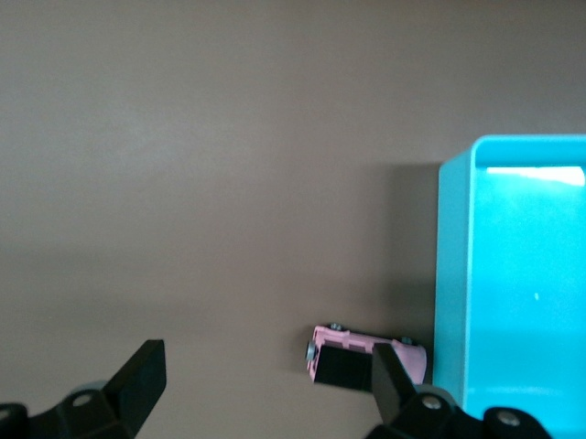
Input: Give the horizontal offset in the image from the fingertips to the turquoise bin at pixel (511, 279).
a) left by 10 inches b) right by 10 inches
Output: b
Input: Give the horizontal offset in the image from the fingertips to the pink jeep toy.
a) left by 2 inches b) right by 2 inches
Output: b
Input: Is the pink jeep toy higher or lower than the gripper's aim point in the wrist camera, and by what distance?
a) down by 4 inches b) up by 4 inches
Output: a
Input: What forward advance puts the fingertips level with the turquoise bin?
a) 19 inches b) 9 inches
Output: b
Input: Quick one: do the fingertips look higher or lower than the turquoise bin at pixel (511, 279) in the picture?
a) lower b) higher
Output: a
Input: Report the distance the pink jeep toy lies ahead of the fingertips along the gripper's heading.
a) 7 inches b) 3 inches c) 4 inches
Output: a
